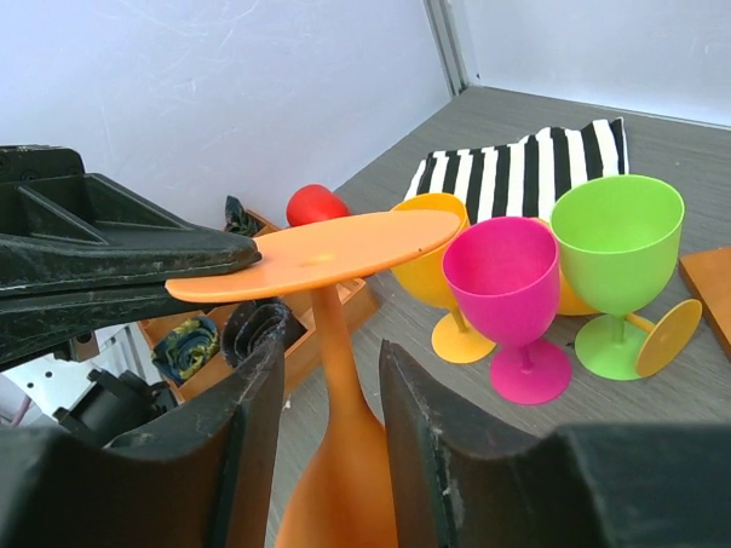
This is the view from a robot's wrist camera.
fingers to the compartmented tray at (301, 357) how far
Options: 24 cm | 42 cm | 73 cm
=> 42 cm
